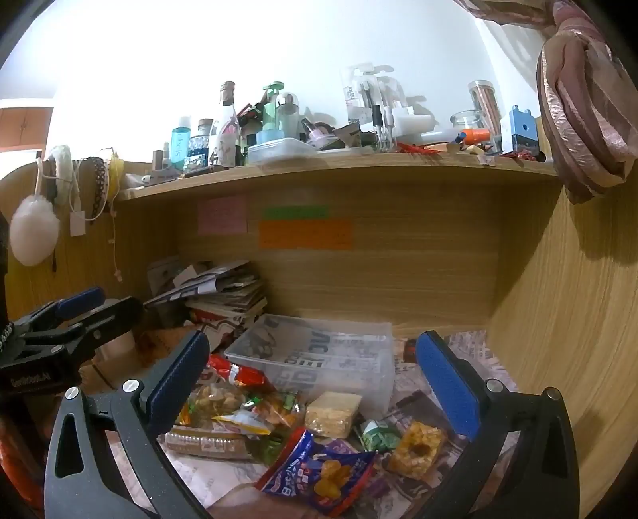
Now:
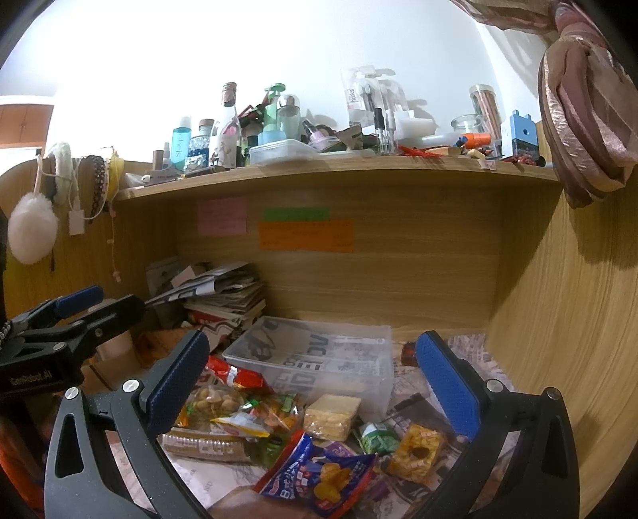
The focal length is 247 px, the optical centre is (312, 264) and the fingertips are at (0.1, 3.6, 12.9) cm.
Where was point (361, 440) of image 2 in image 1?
[362, 437]
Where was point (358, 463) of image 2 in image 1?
[358, 460]
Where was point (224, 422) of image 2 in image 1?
[226, 420]
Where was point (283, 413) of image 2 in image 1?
[285, 411]
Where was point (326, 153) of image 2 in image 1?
[325, 151]
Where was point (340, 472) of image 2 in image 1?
[341, 469]
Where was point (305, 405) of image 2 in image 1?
[306, 402]
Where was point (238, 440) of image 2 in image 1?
[240, 438]
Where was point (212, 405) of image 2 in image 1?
[214, 403]
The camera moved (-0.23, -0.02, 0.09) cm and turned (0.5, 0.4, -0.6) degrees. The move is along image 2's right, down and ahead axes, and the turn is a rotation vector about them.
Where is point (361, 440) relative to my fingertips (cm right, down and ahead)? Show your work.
Same point in image 1: (362, 437)
Lens distortion: too large to triangulate
Depth ≈ 23.9 cm
Right of the camera ≈ 5.9 cm
Down from the camera ≈ 21.2 cm
Offset = (right, down, depth) - fingertips = (5.9, 21.2, 23.9) - (0.1, 3.6, 12.9) = (5.8, 17.6, 11.0) cm
Between the fingers? no
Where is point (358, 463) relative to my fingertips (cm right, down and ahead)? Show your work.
Same point in image 1: (358, 460)
Lens distortion: too large to triangulate
Depth ≈ 17.0 cm
Right of the camera ≈ 4.2 cm
Down from the camera ≈ 18.4 cm
Offset = (right, down, depth) - fingertips = (4.2, 18.4, 17.0) - (0.1, 3.6, 12.9) = (4.1, 14.8, 4.1) cm
Between the fingers? no
